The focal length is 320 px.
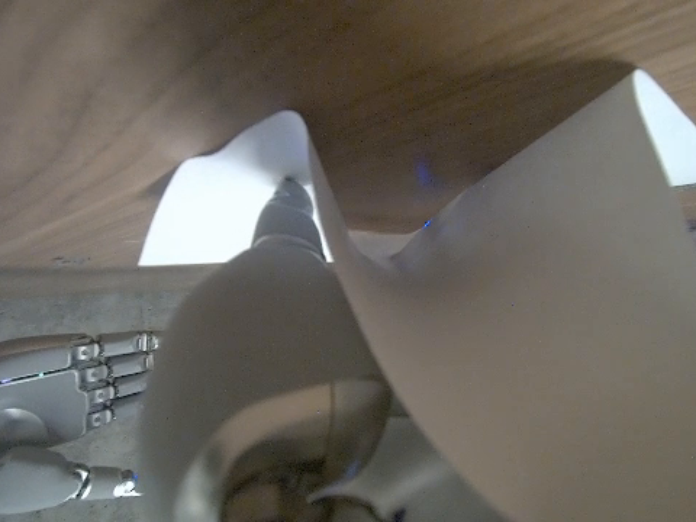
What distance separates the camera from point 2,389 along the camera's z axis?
0.29 m

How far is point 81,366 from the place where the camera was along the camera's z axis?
1.047 ft

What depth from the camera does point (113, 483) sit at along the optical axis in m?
0.34

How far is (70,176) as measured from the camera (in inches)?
5.23

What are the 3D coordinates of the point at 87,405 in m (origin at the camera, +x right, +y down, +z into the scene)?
(-0.232, 0.121, 0.318)

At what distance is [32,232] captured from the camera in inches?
8.10

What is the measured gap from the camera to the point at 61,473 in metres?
0.30

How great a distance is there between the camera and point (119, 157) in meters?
0.12

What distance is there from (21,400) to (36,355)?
33 millimetres

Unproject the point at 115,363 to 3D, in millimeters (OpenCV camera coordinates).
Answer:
(-226, 93, 344)

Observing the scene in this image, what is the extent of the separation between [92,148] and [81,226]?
0.11 m

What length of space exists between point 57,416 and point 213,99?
33.9 cm

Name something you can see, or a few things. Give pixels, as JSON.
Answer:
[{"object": "paper", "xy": [535, 319]}]

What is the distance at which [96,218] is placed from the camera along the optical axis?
0.602 ft

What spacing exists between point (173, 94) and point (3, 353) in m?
0.33
